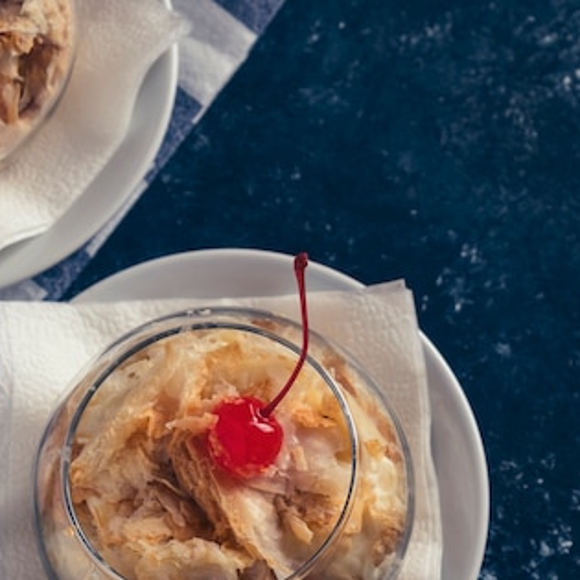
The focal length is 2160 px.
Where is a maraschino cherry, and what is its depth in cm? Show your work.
Location: (253, 417)
Opposite edges: (238, 475), (304, 255)
Apparent span = √((304 - 238)² + (475 - 255)²) = 230 px
Real span ≈ 5.7 cm
Distance = focal length · real span / apparent span = 2160 · 5.7 / 230 = 53.5 cm
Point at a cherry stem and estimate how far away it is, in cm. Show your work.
Location: (304, 336)
Opposite edges: (269, 417), (308, 255)
Apparent span = √((308 - 269)² + (417 - 255)²) = 167 px
Real span ≈ 4.2 cm
Distance = focal length · real span / apparent span = 2160 · 4.2 / 167 = 54.3 cm
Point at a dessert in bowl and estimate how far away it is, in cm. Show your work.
Location: (223, 498)
Opposite edges: (39, 512), (411, 479)
Apparent span = √((411 - 39)² + (512 - 479)²) = 373 px
Real span ≈ 9.5 cm
Distance = focal length · real span / apparent span = 2160 · 9.5 / 373 = 55.0 cm
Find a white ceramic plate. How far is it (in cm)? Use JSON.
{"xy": [102, 186], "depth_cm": 61.4}
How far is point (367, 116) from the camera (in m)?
0.677
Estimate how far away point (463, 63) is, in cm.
68.2
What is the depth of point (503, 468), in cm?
67.5
